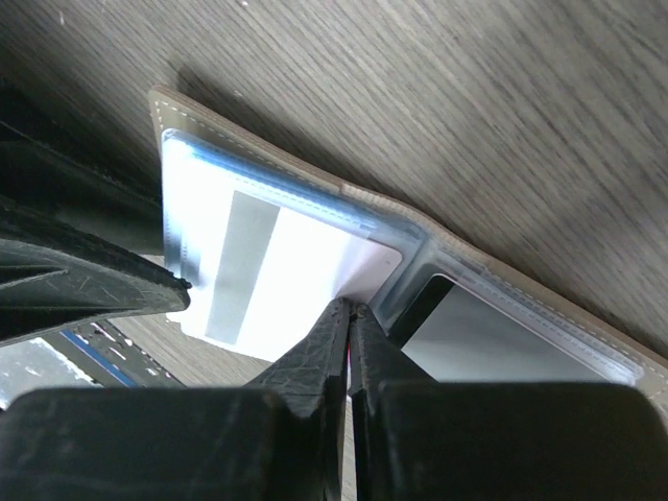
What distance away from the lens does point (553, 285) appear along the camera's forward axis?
113 millimetres

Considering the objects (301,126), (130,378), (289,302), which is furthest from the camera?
(130,378)

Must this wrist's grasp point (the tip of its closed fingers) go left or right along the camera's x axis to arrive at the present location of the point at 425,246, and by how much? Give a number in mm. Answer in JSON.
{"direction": "right", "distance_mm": 19}

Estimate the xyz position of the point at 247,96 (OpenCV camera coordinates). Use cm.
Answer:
(-2.3, -4.1, 12.1)

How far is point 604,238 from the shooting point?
98 mm

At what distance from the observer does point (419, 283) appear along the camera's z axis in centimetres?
12.4

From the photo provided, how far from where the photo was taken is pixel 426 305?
129mm

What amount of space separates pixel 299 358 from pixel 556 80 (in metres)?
0.07

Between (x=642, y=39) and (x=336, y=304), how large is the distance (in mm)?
98

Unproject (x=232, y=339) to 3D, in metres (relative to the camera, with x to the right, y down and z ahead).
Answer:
(-0.039, 0.035, 0.178)

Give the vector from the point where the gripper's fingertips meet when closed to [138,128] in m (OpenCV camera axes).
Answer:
(-0.068, -0.060, 0.001)

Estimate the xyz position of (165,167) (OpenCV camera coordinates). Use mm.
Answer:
(-44, -22, 120)

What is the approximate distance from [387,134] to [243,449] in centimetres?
8.8

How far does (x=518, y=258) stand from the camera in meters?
0.11

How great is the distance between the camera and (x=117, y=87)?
0.468 ft

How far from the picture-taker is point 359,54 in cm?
10.0

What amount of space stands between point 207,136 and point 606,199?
0.332 ft

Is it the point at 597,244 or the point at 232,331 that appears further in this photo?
the point at 232,331

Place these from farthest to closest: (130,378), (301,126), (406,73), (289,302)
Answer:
1. (130,378)
2. (289,302)
3. (301,126)
4. (406,73)

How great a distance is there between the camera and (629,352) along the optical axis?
0.365 ft

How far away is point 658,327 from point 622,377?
1.9cm

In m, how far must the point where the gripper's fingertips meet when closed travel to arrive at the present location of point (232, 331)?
0.05

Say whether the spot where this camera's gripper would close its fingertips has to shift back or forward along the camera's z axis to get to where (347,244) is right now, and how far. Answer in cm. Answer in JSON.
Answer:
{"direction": "back", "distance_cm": 2.8}

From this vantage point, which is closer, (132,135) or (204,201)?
(204,201)

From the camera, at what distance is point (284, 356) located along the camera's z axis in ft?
0.32

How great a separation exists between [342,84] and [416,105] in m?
0.02
